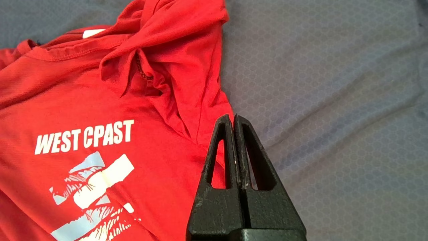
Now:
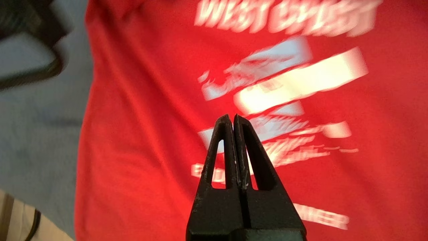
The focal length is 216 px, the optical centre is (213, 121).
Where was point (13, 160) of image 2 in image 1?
out of view
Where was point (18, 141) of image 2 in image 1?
out of view
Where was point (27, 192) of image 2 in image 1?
out of view
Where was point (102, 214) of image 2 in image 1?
out of view
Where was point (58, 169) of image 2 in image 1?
out of view
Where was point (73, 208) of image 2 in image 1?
out of view
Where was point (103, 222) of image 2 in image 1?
out of view
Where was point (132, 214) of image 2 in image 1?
out of view
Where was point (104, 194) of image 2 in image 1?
out of view
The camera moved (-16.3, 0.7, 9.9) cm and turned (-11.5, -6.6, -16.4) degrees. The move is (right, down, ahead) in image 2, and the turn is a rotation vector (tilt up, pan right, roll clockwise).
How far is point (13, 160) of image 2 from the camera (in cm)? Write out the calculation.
Match in image 1: out of view, so can't triangulate
Depth by eye ≈ 34.9 cm
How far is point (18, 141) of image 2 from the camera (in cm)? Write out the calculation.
Match in image 1: out of view, so can't triangulate
Depth by eye ≈ 33.1 cm
